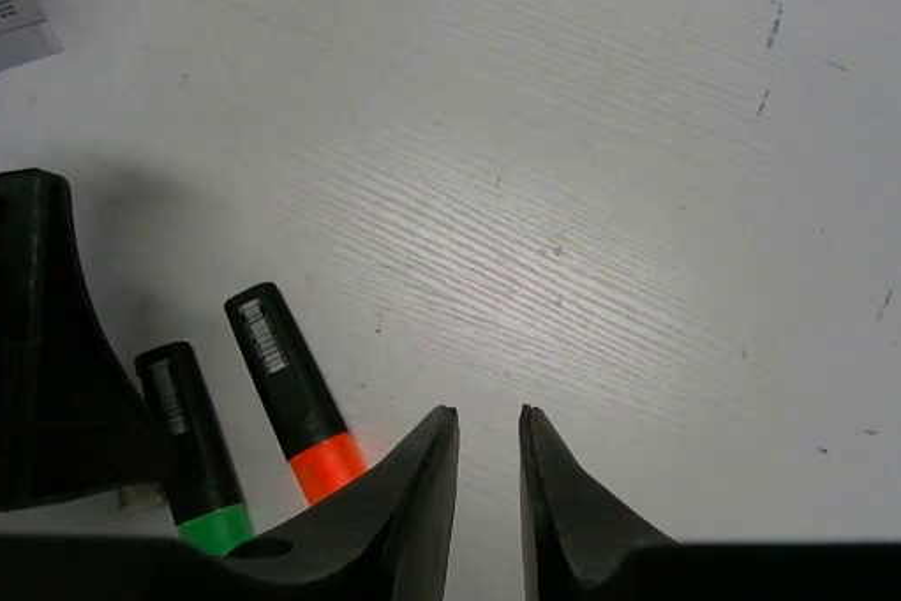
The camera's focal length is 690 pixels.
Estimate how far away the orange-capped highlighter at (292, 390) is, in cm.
27.2
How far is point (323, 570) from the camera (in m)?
0.065
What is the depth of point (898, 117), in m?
0.307
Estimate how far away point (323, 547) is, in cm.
7.6
